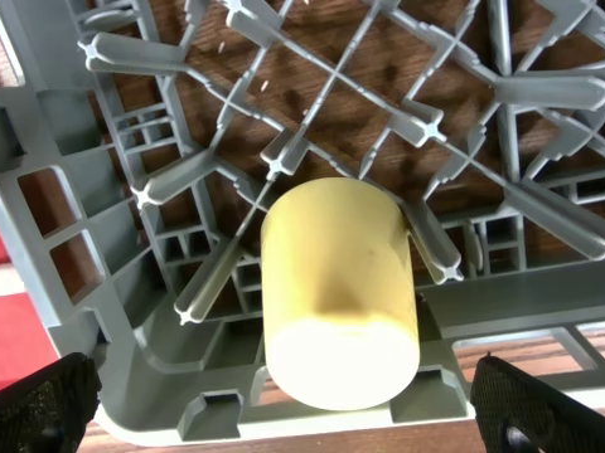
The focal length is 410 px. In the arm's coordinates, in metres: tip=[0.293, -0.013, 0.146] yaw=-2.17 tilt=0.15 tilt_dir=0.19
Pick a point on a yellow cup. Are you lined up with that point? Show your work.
Yellow cup: at (340, 321)
Where the gripper would land: (300, 263)
Gap right in the picture ~ 0.016 m
Gap up in the picture ~ -0.015 m
Picture right, in the arm's axes = (cos(yaw), sin(yaw)) = (cos(-2.17), sin(-2.17)) = (-0.564, -0.826)
Picture up, in the arm's axes = (-sin(yaw), cos(yaw)) = (0.826, -0.564)
Move = gap right * picture right + gap up * picture up = 0.016 * (-0.564, -0.826) + (-0.015) * (0.826, -0.564) = (-0.021, -0.005) m
Goal = tip + move = (0.293, -0.013) + (-0.021, -0.005) = (0.272, -0.018) m
Distance to move = sqrt((-0.021)**2 + (-0.005)**2) = 0.022 m
Lined up (within 0.02 m)? 0.022 >= 0.02, so no
